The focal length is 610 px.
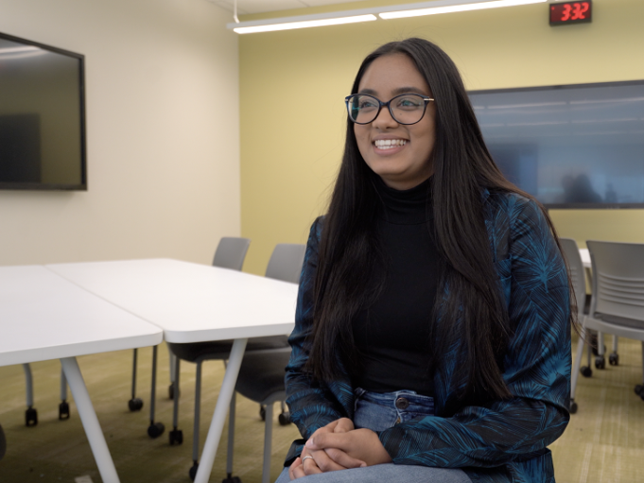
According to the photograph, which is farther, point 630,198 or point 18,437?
point 630,198

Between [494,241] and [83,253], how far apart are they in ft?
13.3

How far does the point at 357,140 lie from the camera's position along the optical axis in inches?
48.3

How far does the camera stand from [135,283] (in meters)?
2.46

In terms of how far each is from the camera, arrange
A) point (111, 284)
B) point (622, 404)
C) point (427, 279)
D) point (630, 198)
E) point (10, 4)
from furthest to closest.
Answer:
1. point (630, 198)
2. point (10, 4)
3. point (622, 404)
4. point (111, 284)
5. point (427, 279)

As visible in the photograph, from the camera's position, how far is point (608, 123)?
4760 mm

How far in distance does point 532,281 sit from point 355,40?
523cm

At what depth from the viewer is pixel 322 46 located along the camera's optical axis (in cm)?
600

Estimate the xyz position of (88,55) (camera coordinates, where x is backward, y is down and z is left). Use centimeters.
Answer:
(-456, -136, 170)

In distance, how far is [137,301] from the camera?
78.8 inches

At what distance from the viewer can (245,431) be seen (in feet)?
9.29

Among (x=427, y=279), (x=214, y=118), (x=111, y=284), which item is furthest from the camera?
(x=214, y=118)

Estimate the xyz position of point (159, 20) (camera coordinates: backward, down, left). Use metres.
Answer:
(-5.25, -1.87, 1.37)

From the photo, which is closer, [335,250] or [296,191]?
[335,250]

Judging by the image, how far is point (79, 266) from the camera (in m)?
3.09

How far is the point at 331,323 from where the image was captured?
46.4 inches

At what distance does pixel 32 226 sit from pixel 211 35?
269cm

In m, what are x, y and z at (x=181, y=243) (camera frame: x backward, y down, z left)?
(-5.53, 0.02, 1.25)

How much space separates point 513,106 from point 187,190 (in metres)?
2.97

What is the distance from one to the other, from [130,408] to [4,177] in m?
1.80

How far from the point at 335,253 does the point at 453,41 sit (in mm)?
4779

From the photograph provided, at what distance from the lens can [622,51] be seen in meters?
4.86

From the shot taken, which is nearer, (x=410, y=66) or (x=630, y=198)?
(x=410, y=66)
